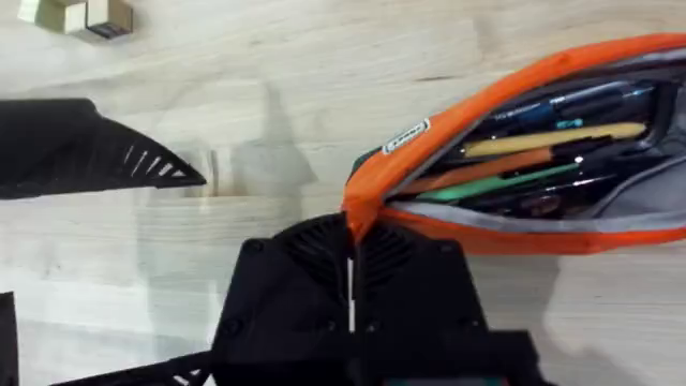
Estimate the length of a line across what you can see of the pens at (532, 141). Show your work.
Actual span ≈ 11.1 cm
Opposite edges: (462, 151), (642, 127)
Apparent span = √((642 - 462)² + (151 - 127)²) = 182 px
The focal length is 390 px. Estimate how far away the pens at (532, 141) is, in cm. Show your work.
Depth = focal length × actual span / apparent span = 390 × 11.1 / 182 = 23.8 cm
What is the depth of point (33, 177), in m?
0.18
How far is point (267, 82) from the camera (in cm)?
36.8
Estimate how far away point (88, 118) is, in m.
0.19
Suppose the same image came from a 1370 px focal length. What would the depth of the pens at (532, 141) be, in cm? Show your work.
Depth = focal length × actual span / apparent span = 1370 × 11.1 / 182 = 83.6 cm
